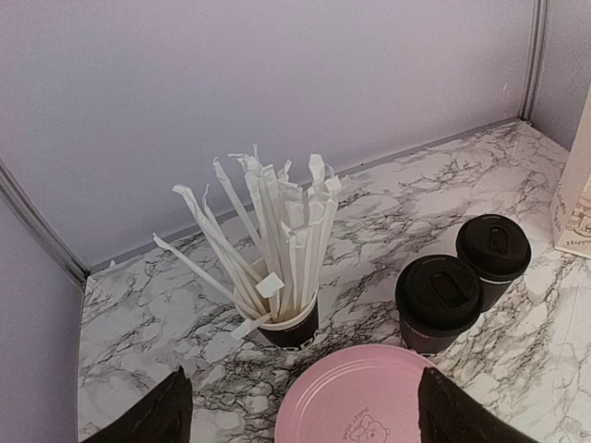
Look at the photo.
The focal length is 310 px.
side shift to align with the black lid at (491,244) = right 197 mm
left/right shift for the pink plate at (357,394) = right 62 mm
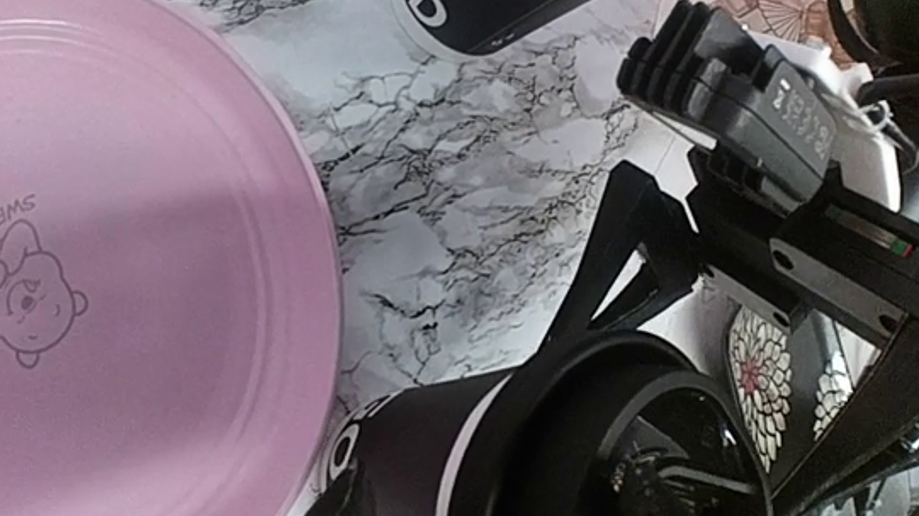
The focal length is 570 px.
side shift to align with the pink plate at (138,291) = left 110 mm
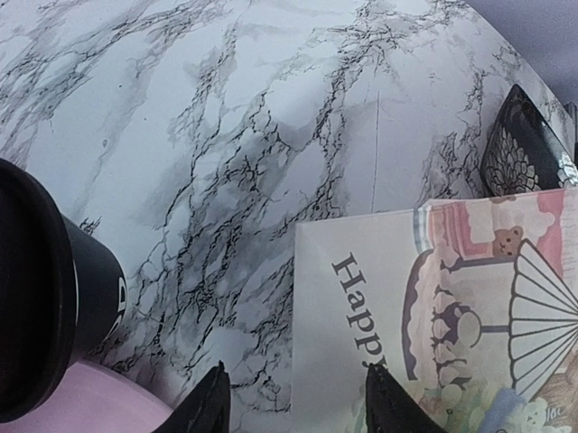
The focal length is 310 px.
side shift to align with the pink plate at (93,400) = left 127 mm
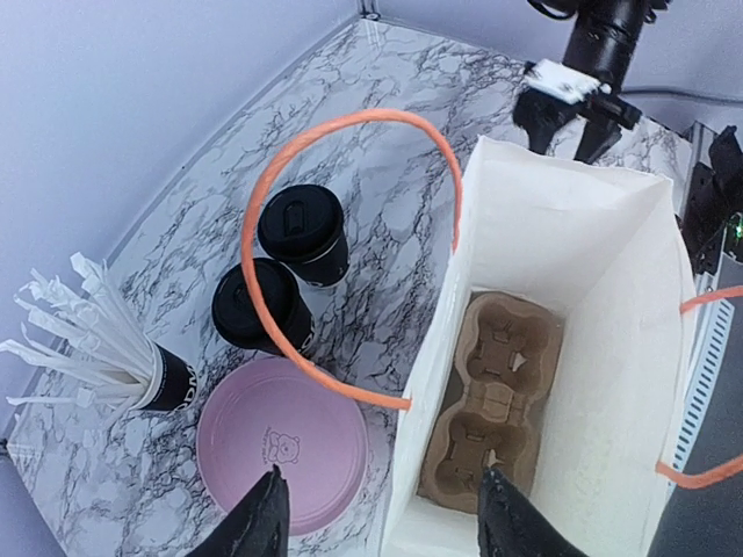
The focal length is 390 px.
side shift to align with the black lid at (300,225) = left 77 mm
